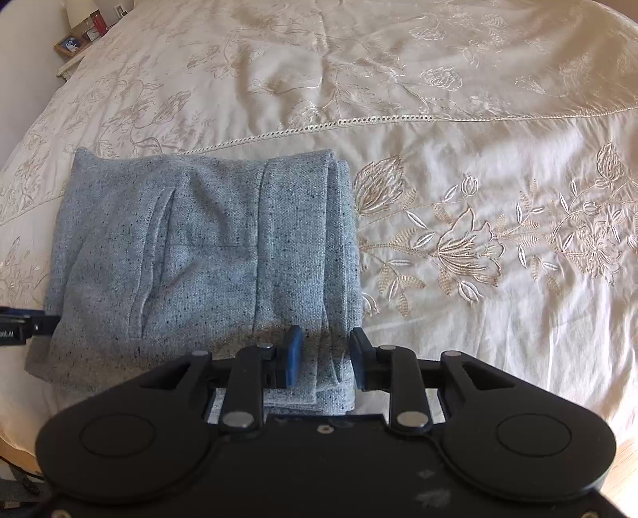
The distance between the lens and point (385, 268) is 0.196 m.
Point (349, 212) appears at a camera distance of 0.161 m.
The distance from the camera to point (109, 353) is 0.138 m.
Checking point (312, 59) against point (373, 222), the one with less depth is point (373, 222).
